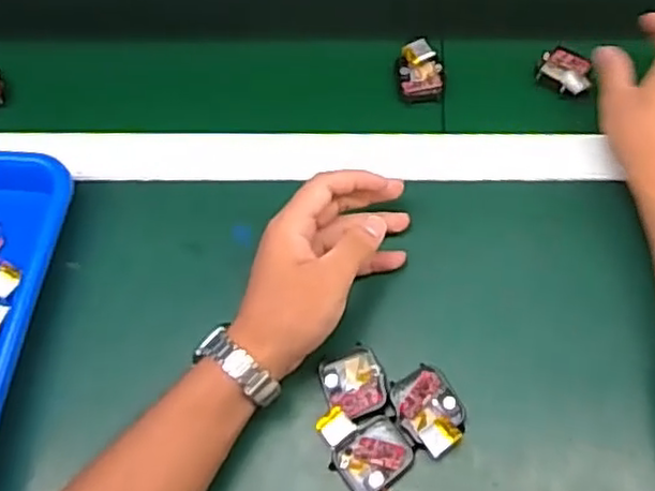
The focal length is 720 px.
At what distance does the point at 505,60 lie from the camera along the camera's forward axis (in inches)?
22.11

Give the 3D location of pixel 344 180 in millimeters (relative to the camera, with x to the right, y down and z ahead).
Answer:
(12, -41, 456)

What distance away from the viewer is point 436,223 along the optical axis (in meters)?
0.501

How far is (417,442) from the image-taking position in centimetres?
44.1

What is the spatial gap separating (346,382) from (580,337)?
6.09 inches

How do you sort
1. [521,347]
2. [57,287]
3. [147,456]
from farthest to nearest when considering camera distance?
[57,287] → [521,347] → [147,456]

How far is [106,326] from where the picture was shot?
0.509 m

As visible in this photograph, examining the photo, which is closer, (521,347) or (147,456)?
(147,456)

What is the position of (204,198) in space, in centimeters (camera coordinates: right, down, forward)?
(-8.8, -3.4, 53.9)

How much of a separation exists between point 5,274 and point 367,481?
274 millimetres

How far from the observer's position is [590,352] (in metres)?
0.452

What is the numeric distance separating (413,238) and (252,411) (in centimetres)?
15.9

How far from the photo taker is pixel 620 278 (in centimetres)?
45.8

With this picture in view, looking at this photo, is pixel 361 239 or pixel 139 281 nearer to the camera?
pixel 361 239

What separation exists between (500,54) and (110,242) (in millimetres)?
328

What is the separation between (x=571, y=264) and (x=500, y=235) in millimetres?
53

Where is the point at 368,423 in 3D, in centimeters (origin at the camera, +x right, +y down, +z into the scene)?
(2.6, 11.0, 45.1)

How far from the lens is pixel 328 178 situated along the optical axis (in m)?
0.452

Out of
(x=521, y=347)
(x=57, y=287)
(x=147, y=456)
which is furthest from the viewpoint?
(x=57, y=287)

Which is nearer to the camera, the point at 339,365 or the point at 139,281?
the point at 339,365

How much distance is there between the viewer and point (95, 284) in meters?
0.520

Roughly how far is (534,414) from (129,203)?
1.040 ft

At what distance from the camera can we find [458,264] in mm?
490
